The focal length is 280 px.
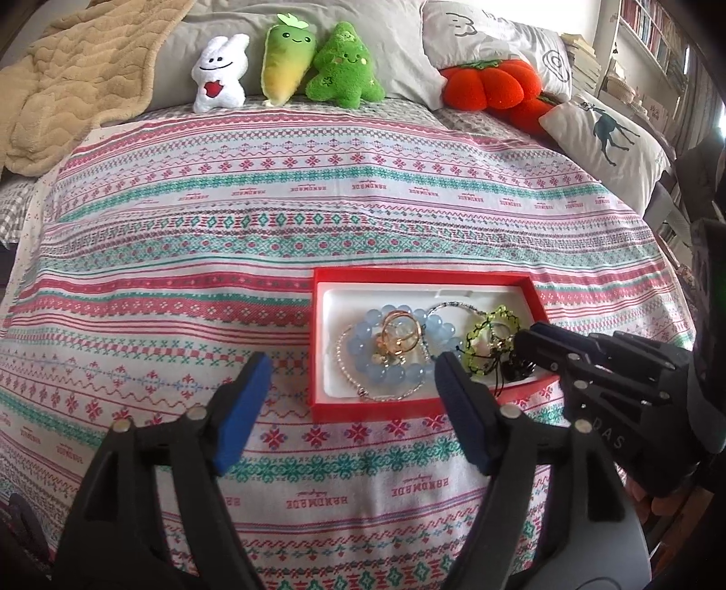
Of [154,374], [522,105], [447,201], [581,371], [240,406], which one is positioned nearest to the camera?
[240,406]

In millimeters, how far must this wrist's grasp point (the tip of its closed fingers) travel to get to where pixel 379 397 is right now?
40

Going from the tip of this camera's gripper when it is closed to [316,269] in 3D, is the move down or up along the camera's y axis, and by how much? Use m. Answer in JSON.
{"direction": "up", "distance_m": 0.047}

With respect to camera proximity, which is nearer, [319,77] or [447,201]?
[447,201]

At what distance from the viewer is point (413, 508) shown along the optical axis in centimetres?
14.2

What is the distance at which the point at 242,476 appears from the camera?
139 millimetres

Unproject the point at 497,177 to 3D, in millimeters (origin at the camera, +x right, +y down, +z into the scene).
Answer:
(226, -169, 367)

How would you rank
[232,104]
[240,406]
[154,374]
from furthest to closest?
1. [232,104]
2. [154,374]
3. [240,406]

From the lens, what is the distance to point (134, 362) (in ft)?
0.53

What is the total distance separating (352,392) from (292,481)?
0.08 meters

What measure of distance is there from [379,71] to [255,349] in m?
0.65

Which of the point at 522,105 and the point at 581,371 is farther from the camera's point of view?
the point at 522,105

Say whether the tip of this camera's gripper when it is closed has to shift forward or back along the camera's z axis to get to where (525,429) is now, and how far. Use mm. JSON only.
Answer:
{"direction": "back", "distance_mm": 68}

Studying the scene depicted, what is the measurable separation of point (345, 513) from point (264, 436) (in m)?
0.08

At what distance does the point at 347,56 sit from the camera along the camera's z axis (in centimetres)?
41.7

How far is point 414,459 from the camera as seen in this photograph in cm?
16.3

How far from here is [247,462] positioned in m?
0.15

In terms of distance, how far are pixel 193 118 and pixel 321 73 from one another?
0.27 metres

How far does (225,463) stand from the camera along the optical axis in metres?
0.06

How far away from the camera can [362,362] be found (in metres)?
0.17

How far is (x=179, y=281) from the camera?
21.7 cm

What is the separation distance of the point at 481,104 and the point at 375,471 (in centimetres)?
82.8

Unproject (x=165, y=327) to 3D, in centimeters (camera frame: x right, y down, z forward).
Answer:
(-14.6, 3.2, 18.4)

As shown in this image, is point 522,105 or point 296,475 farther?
point 522,105

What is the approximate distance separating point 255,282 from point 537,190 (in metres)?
0.45

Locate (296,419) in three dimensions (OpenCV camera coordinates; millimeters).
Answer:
(-39, 93, 179)

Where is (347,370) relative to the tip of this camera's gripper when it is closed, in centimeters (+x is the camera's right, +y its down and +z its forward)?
(-0.2, 1.6, 3.3)
